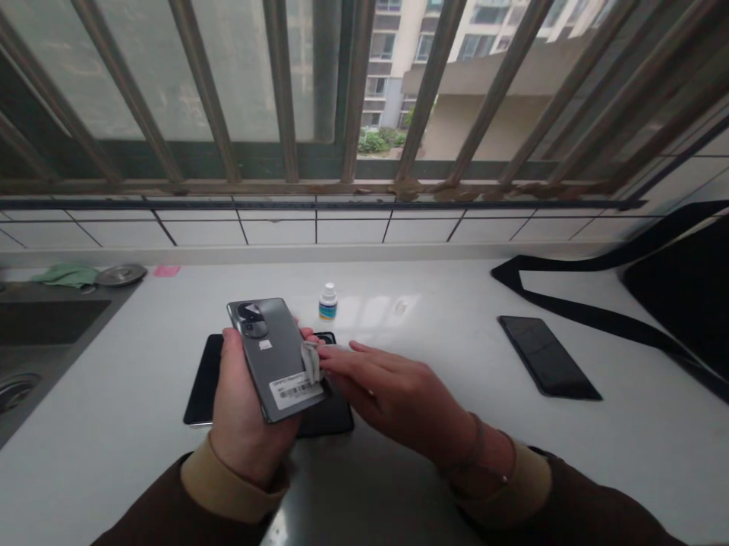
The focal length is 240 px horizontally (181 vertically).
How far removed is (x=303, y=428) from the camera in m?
0.273

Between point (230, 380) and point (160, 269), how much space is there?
0.437 m

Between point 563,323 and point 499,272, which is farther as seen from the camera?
point 499,272

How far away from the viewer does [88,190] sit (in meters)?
0.348

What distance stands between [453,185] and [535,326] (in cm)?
36.3

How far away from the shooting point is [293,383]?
228 mm

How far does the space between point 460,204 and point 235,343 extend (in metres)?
0.506

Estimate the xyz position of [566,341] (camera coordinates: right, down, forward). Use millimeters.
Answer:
(318, 148, 451)

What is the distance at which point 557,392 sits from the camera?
1.217 ft

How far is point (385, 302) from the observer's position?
485 mm

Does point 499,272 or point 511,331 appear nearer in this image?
point 511,331

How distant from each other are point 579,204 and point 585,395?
469 millimetres

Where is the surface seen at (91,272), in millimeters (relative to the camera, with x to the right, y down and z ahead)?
(-536, -1, 398)

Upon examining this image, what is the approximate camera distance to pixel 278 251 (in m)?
0.515

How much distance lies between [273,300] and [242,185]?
28.9 centimetres

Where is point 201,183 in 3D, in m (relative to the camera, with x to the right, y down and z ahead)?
(-0.284, -0.208, 0.383)

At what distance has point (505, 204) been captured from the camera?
1.754 feet

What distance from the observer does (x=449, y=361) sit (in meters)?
0.404

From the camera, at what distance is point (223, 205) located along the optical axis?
1.344 feet

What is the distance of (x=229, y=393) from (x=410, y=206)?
1.555ft
